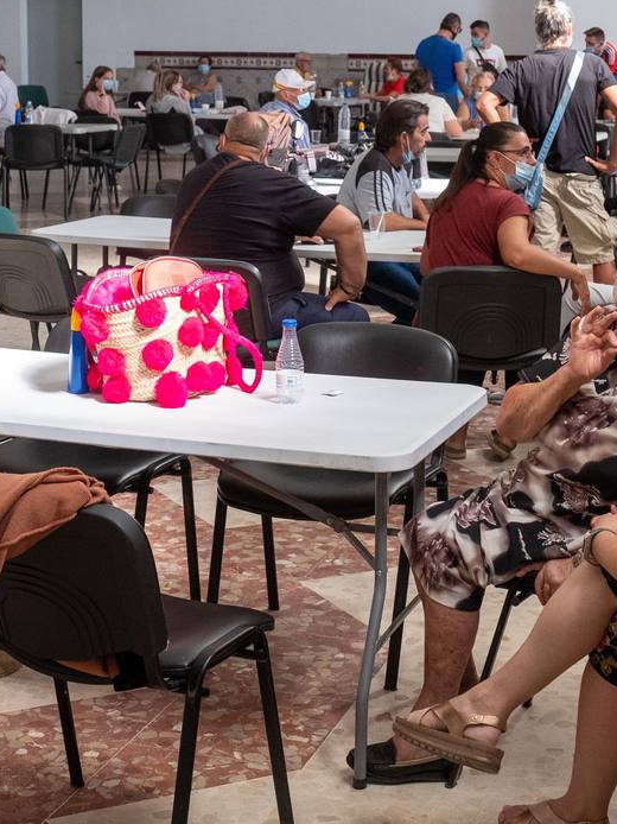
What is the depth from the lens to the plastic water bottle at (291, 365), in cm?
348.2
